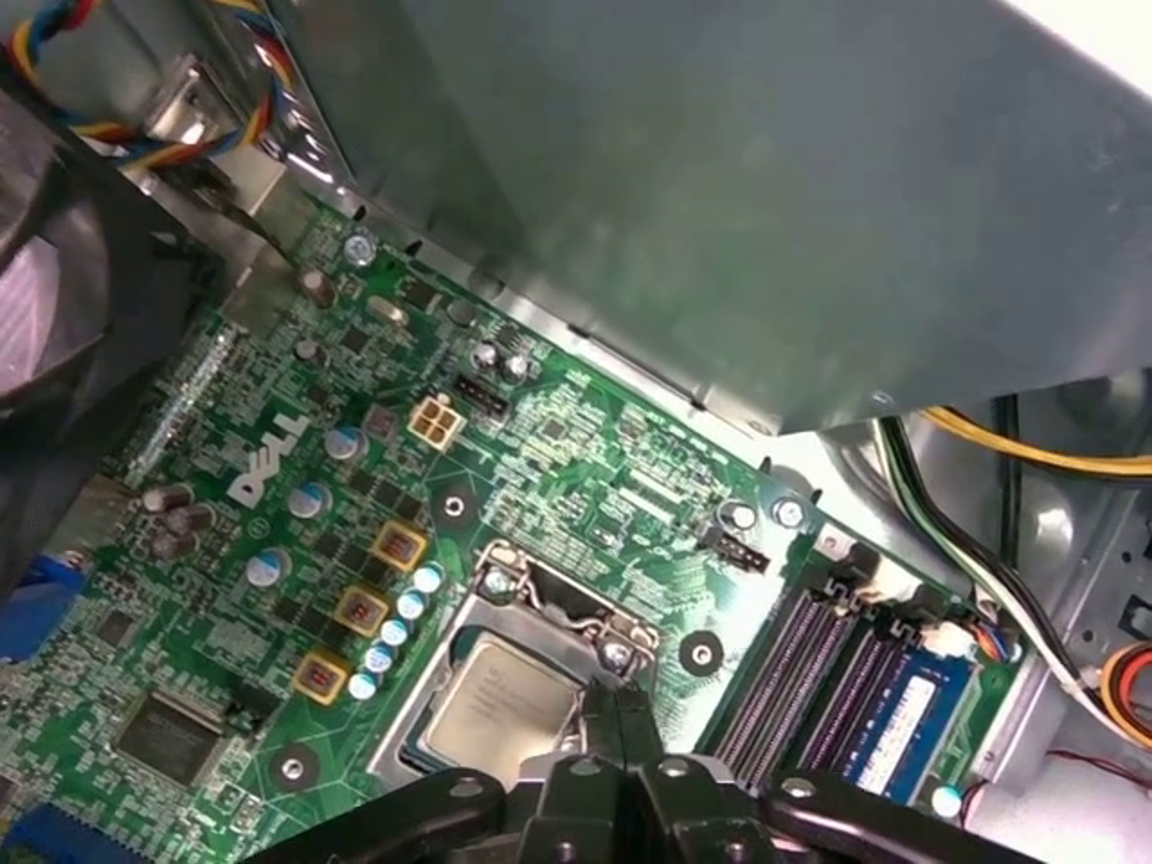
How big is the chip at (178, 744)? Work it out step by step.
Physical size ≈ 2.2 cm
Edges: (131, 717), (211, 763)
Size in pixels = sqrt((211 - 131)^2 + (763 - 717)^2) = 92 px
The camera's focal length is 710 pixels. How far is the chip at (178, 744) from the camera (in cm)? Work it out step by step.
Depth = focal length * physical size / size in pixels = 710 * 2.2 / 92 = 17.0 cm
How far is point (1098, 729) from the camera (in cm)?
20.7
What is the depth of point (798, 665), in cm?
18.7
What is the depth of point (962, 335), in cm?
9.4
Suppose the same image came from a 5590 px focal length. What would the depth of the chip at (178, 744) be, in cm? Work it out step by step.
Depth = focal length * physical size / size in pixels = 5590 * 2.2 / 92 = 133.7 cm
